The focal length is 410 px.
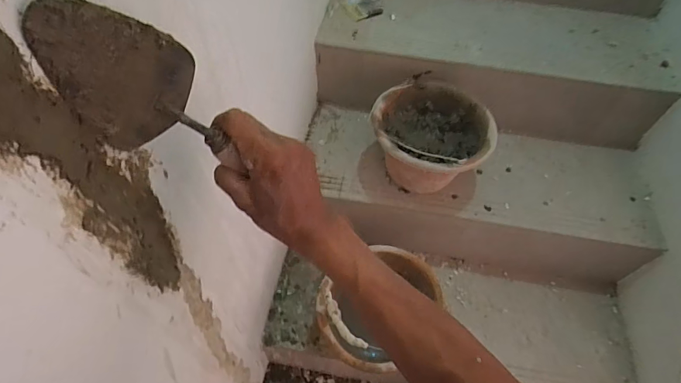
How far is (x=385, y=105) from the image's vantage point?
90.4 centimetres

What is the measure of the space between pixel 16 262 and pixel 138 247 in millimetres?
123

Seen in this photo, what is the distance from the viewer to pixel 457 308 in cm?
96.8

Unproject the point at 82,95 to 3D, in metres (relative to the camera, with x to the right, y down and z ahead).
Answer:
(-0.162, -0.060, 0.257)

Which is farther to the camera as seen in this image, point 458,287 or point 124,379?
point 458,287

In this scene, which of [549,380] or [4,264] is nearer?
[4,264]

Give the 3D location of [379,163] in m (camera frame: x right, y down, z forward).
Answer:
(0.093, -0.065, 0.959)

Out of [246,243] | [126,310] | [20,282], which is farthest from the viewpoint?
[246,243]

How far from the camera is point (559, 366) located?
920 millimetres

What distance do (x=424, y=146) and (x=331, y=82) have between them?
0.294 meters

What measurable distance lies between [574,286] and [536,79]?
517 mm

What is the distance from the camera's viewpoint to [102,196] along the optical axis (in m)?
0.299

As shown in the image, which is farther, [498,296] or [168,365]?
[498,296]

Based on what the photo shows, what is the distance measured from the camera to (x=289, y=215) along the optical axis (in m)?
0.353

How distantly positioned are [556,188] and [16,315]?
97.4cm

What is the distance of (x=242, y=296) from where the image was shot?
27.83 inches

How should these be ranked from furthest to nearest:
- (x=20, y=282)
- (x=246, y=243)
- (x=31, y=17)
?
(x=246, y=243) > (x=20, y=282) > (x=31, y=17)

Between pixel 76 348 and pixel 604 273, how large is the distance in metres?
1.056

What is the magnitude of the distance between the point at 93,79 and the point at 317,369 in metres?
0.956

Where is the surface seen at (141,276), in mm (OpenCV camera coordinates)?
(-181, 77, 372)

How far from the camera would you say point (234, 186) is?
35.5cm

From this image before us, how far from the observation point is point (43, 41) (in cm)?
22.1

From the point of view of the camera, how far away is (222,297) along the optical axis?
1.997 feet
